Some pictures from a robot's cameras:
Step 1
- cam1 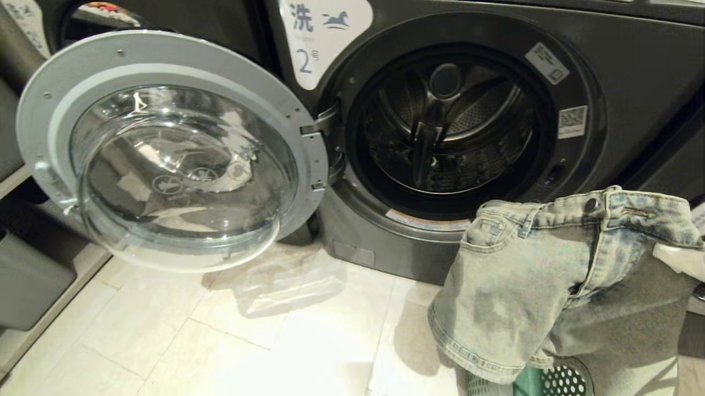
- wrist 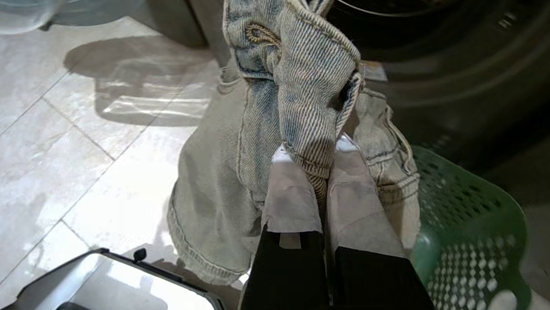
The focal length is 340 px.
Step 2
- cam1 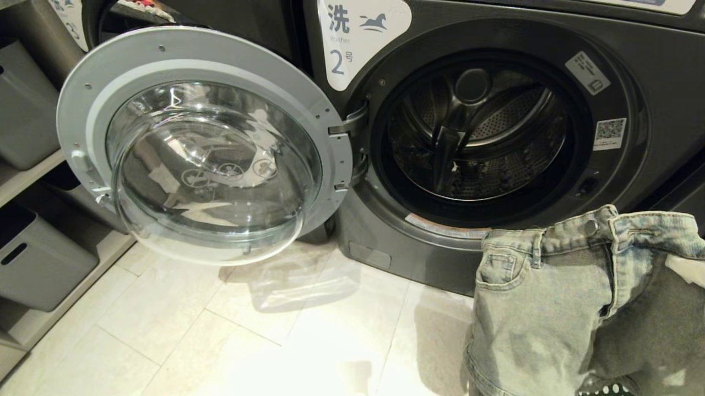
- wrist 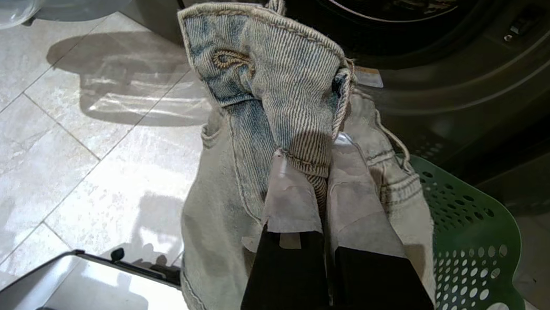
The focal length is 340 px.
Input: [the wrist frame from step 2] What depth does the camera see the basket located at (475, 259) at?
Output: 61.6 centimeters.
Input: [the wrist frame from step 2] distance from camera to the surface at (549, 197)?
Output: 46.2 centimeters.
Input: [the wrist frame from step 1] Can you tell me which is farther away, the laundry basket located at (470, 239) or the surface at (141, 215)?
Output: The surface at (141, 215).
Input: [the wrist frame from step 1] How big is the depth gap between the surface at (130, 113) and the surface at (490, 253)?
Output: 41.2 centimeters.
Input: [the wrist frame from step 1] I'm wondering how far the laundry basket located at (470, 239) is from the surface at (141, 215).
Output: 77.7 centimeters.
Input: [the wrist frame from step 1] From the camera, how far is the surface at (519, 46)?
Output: 36.7 centimeters.
